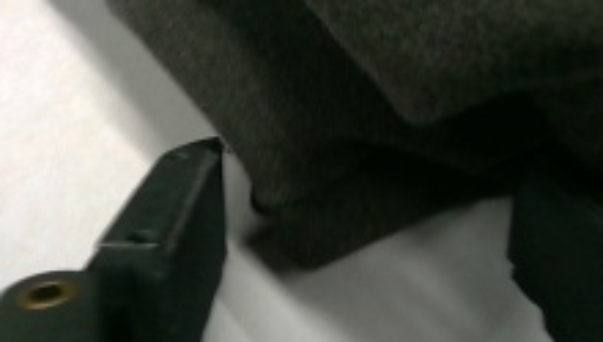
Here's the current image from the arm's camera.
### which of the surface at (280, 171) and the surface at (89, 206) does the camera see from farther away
The surface at (89, 206).

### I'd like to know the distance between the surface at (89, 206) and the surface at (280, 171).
5 cm.

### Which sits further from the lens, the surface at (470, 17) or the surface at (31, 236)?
The surface at (31, 236).

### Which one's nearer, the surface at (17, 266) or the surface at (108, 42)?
The surface at (17, 266).

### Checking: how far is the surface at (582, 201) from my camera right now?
7 cm.

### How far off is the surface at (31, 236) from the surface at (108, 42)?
5 cm.

